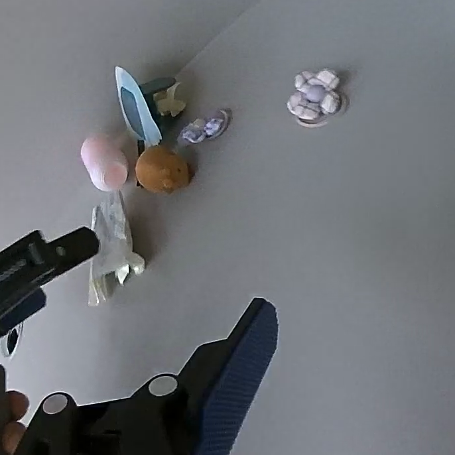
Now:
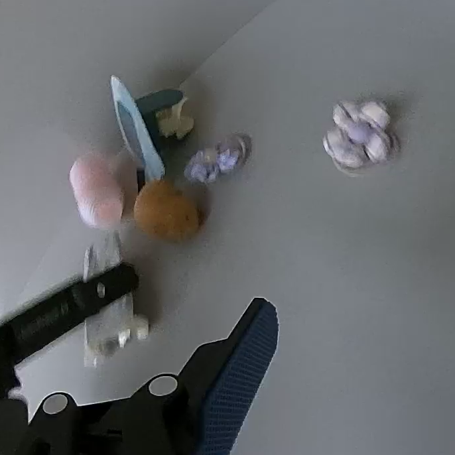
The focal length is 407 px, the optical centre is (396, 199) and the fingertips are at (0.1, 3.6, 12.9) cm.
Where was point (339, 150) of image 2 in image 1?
[299, 108]
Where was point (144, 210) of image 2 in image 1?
[143, 168]
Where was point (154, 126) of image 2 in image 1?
[153, 106]
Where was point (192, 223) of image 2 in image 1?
[183, 175]
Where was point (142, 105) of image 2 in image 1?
[143, 89]
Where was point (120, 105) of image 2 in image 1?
[123, 91]
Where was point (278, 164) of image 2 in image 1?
[257, 129]
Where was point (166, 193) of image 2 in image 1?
[161, 154]
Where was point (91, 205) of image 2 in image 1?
[100, 173]
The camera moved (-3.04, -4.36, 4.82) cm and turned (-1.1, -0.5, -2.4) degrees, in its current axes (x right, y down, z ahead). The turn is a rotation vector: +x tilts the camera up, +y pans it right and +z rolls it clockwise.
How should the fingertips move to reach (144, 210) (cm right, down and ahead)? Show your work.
In image 1: (143, 168)
Lens distortion: too large to triangulate
Estimated depth ≈ 21.2 cm
Right of the camera ≈ -15.2 cm
Down from the camera ≈ 0.7 cm
From the fingertips = (right, down, depth) - fingertips = (-15.2, 0.7, 21.2) - (0.1, 3.6, 12.9) = (-15.3, -2.9, 8.3) cm
Between the fingers? no
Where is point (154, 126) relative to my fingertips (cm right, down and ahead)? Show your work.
In image 1: (153, 106)
Lens distortion: too large to triangulate
Estimated depth ≈ 25.1 cm
Right of the camera ≈ -17.4 cm
Down from the camera ≈ -5.3 cm
From the fingertips = (right, down, depth) - fingertips = (-17.4, -5.3, 25.1) - (0.1, 3.6, 12.9) = (-17.5, -8.9, 12.2) cm
Between the fingers? no
